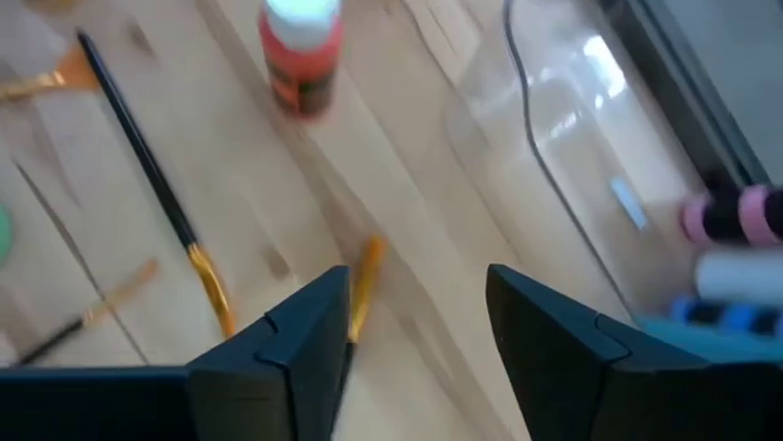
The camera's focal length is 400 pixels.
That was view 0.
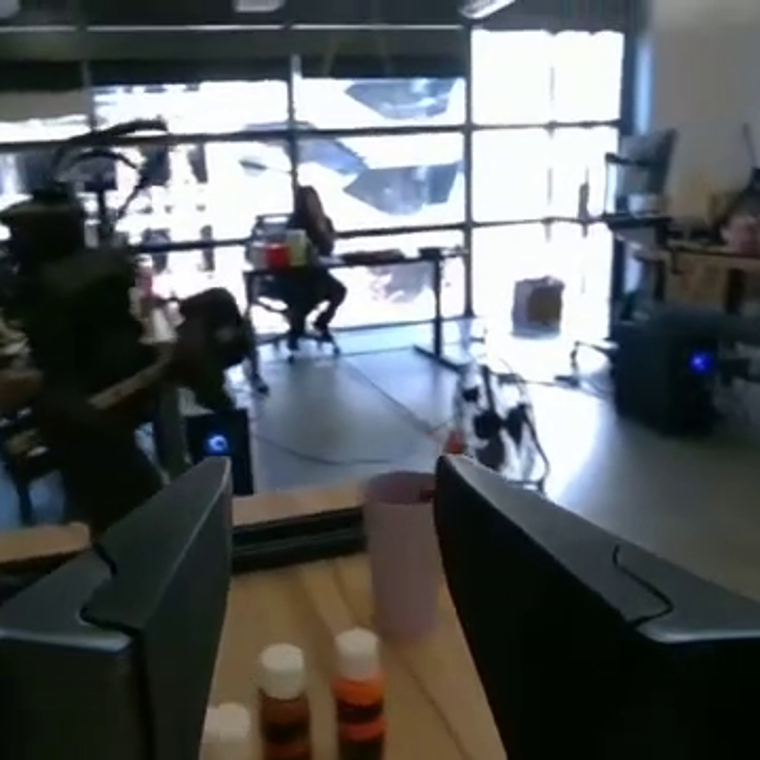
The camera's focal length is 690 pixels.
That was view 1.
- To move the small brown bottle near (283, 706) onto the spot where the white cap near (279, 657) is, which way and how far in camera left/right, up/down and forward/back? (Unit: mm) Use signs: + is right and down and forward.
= [-3, -28, 7]
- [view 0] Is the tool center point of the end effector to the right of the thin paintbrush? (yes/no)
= yes
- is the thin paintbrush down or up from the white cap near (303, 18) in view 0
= down
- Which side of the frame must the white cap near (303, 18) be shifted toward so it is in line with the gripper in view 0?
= right
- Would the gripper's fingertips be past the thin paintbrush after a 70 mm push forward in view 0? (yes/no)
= no
